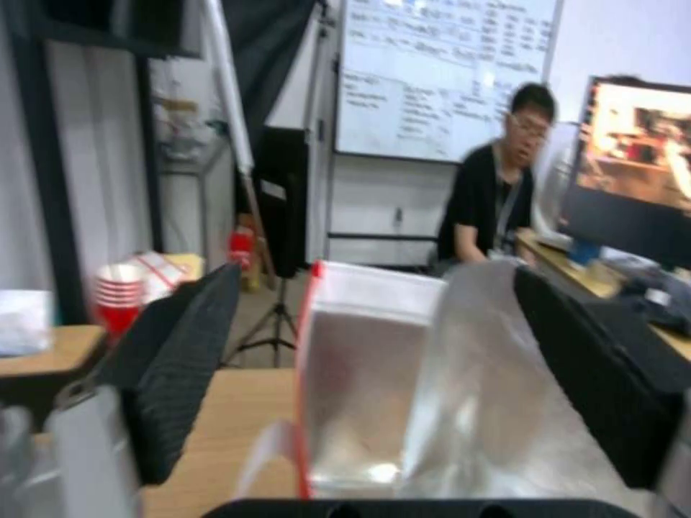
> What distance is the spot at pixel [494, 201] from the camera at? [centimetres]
Around 155.2 cm.
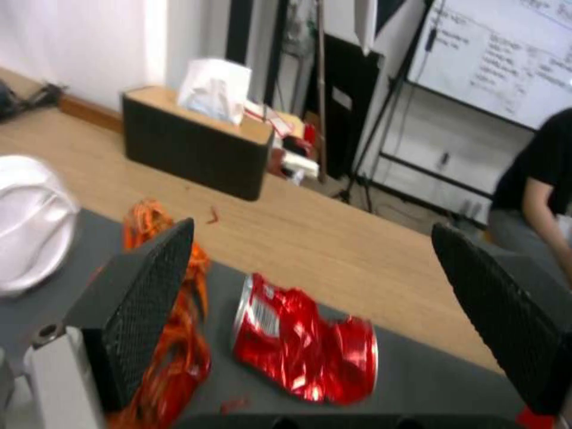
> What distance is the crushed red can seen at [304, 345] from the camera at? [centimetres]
Around 24.8 cm.
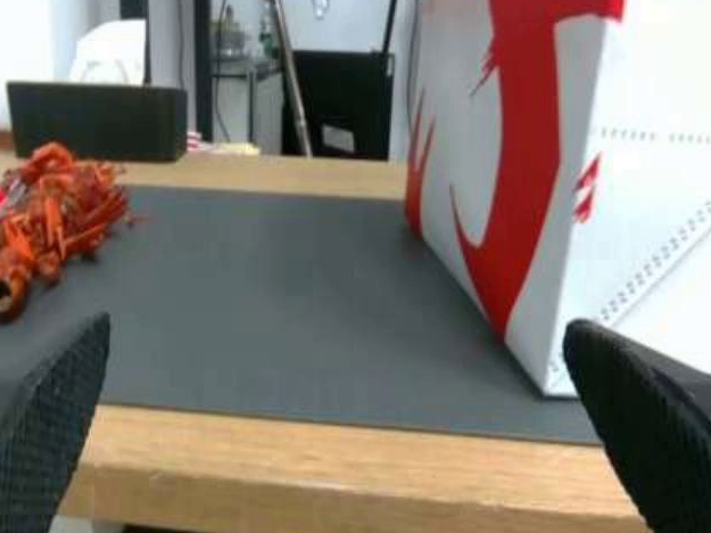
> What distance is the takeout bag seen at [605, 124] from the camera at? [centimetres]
Around 24.7 cm.
